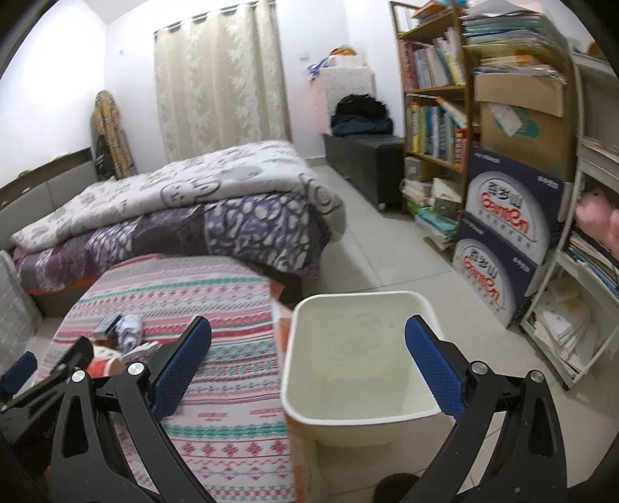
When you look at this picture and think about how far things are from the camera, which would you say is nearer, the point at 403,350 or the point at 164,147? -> The point at 403,350.
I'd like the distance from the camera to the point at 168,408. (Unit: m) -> About 0.060 meters.
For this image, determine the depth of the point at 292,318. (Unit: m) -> About 0.369 meters.
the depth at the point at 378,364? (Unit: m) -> About 0.474 meters.
